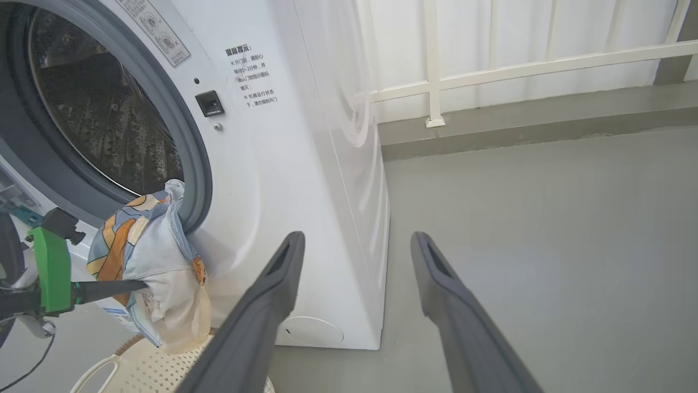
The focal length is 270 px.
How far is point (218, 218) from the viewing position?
13.10 inches

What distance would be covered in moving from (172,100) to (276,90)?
11.6cm

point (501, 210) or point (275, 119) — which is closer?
point (275, 119)

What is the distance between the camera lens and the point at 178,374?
18.30 inches

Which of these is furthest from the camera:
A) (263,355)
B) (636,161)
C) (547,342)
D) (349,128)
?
(636,161)

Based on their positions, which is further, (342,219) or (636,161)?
(636,161)

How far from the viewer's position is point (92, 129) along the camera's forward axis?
477 millimetres

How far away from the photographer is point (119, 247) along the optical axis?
1.130 feet

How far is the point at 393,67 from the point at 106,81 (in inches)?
30.96

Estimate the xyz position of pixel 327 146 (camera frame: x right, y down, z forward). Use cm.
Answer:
(-2.1, -4.9, 26.6)

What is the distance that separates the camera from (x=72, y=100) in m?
0.426

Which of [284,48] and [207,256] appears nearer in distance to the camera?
[284,48]

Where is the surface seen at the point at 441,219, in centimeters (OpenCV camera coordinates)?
(23.8, 5.9, 69.0)

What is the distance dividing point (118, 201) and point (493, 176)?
0.877 m

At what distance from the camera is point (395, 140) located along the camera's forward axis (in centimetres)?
96.5

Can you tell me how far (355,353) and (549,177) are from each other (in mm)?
678

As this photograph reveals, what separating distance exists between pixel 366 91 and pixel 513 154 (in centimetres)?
59.6

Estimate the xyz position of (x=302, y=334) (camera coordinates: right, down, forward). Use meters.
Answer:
(-0.076, 0.229, 0.440)

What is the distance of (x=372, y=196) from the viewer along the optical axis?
0.480m

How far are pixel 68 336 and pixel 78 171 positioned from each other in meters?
0.548

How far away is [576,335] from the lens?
40.3cm

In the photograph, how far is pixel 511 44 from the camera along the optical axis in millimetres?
842

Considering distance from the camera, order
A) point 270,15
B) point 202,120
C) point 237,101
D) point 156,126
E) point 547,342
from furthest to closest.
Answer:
point 156,126
point 547,342
point 202,120
point 237,101
point 270,15
